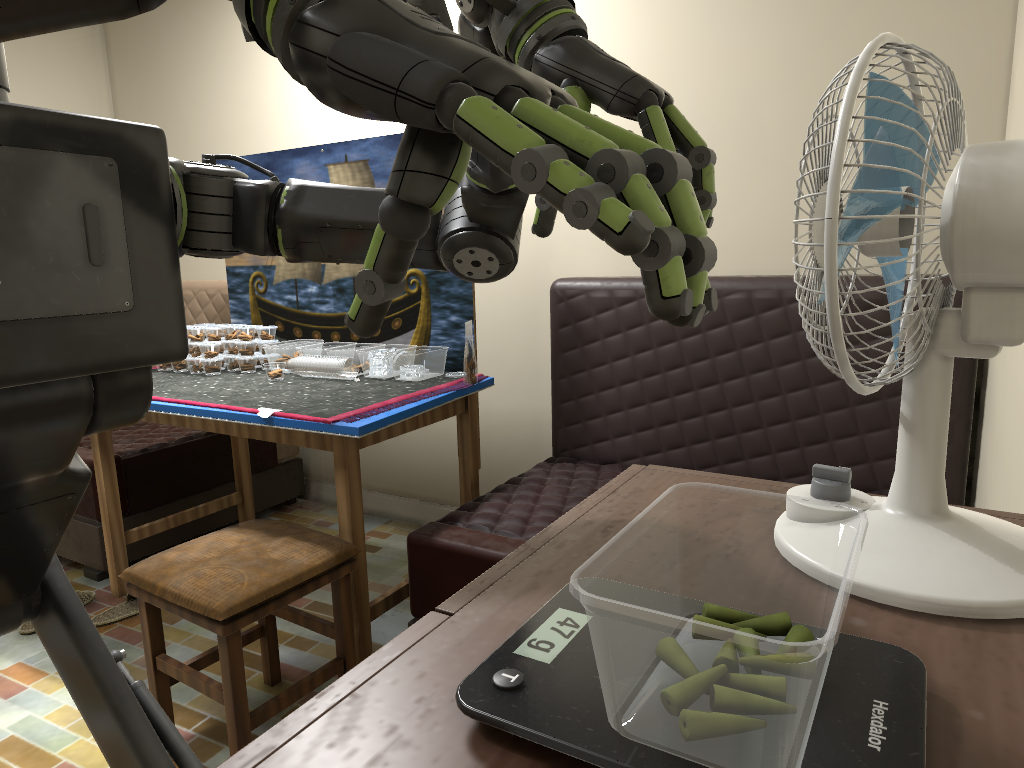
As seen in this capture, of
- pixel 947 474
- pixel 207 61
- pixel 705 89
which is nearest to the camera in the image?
pixel 947 474

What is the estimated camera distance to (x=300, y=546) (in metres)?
1.51

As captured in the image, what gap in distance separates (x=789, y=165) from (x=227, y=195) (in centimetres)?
161.2

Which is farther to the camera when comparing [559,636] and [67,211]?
[67,211]

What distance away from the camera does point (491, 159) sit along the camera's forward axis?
0.730 feet

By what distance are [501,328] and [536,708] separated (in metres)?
2.14

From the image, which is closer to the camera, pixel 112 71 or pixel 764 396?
pixel 764 396

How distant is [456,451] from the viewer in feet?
8.74

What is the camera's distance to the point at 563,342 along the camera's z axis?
214.5 centimetres

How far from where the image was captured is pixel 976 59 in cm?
166.5

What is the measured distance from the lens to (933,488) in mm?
536

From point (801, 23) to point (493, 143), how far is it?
2.00 meters

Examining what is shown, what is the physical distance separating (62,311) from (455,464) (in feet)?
6.86

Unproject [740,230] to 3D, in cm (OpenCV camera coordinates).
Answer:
(65.6, -44.0, 200.3)

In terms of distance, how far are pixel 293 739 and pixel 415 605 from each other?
1330mm

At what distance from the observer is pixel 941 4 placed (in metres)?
1.68

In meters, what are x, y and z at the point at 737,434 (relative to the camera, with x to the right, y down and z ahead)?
(0.621, 0.139, 1.924)

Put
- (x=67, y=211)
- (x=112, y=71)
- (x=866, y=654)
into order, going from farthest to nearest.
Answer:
1. (x=112, y=71)
2. (x=67, y=211)
3. (x=866, y=654)

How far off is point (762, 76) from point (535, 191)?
1.98 m

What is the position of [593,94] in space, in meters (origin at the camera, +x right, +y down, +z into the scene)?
(0.058, -0.206, 0.497)

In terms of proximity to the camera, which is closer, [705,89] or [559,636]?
[559,636]

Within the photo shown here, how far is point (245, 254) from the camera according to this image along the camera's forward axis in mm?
2525

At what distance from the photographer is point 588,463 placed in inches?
85.07
